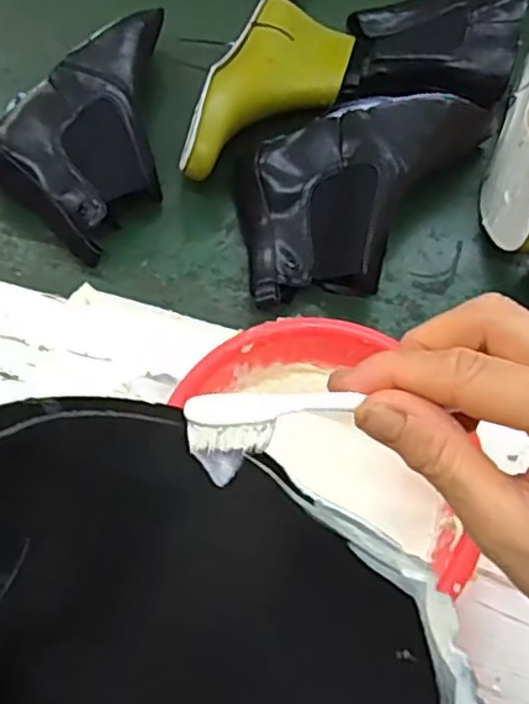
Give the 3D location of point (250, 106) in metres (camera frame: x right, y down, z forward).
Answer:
(-0.012, -0.221, 0.620)

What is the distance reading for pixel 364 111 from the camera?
57.2cm

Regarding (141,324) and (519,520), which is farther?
(141,324)

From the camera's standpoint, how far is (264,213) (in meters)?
0.587

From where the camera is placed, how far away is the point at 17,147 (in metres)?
0.590

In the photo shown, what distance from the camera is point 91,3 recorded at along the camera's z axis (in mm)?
748

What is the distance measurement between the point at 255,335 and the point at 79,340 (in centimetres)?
15.1

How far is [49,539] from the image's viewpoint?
0.789ft

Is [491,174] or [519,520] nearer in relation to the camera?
[519,520]

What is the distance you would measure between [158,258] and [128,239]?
33mm

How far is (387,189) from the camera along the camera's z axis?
0.556 m

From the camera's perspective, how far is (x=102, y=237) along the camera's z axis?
1.991 ft

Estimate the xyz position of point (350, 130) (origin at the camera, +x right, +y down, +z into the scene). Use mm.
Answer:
(71, -183, 574)

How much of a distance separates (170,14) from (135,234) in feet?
0.967

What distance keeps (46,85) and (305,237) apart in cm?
26.9

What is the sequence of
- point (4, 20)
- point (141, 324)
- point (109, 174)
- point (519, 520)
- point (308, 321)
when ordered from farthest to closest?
point (4, 20)
point (109, 174)
point (141, 324)
point (308, 321)
point (519, 520)

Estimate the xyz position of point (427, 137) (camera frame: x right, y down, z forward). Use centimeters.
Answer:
(13.5, -17.8, 58.2)

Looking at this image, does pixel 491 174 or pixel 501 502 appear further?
pixel 491 174

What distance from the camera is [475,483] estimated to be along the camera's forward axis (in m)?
0.239

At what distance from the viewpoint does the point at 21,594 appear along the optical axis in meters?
0.236

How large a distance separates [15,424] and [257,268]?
37.0cm

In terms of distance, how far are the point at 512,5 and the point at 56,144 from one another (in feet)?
1.426

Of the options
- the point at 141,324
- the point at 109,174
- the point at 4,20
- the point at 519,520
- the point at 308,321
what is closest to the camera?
the point at 519,520
